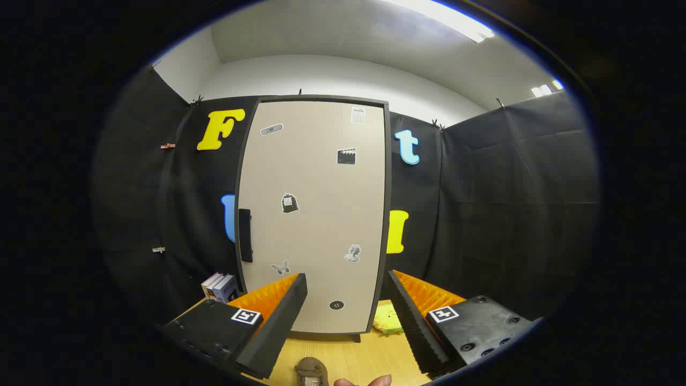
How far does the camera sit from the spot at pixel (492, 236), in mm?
570
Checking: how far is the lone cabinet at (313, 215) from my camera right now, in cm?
39.8
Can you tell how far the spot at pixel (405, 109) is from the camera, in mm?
1087
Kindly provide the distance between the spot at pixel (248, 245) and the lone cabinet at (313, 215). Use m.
0.187
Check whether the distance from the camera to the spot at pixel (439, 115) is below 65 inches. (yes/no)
Yes.
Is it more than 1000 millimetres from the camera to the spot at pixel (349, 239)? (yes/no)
No.
